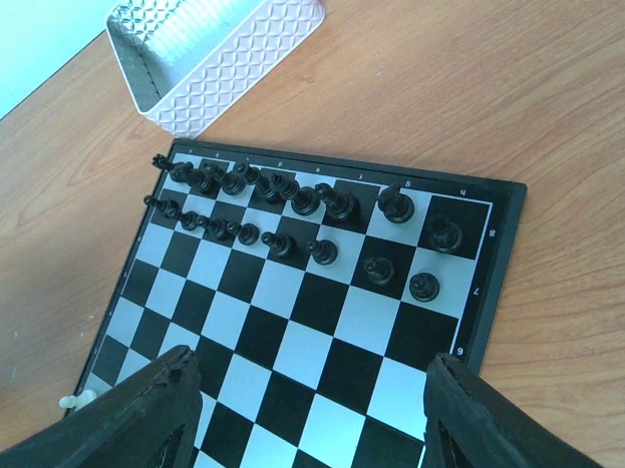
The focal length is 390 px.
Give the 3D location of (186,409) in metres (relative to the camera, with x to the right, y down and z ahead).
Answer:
(-0.027, 0.038, 0.084)

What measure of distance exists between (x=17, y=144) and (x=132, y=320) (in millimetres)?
376

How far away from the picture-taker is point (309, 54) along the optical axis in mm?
319

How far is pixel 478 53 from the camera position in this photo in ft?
0.831

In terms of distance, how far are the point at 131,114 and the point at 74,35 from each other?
0.749 feet

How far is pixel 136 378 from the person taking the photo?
71mm

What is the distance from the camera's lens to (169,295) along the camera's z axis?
29.5 centimetres

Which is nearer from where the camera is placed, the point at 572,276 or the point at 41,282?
the point at 572,276

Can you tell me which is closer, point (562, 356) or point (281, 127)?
point (562, 356)

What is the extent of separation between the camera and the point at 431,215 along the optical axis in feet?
0.728

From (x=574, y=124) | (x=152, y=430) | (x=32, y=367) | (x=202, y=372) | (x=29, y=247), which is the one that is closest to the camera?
(x=152, y=430)

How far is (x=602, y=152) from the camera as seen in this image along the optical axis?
206mm

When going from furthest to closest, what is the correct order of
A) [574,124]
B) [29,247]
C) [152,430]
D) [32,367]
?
1. [29,247]
2. [32,367]
3. [574,124]
4. [152,430]

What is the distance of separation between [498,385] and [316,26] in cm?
29.2

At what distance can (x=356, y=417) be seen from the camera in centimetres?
21.0

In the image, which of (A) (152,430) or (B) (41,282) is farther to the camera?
(B) (41,282)

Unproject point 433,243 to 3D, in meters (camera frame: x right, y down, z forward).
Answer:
(0.065, 0.005, 0.209)

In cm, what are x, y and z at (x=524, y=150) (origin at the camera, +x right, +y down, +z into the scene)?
(12.2, -4.8, 22.4)

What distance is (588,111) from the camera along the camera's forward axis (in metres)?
0.214

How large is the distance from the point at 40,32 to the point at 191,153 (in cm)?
37.5

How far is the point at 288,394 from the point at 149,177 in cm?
24.5

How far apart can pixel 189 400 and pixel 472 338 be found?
15.5cm

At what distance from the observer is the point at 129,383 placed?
6.9cm
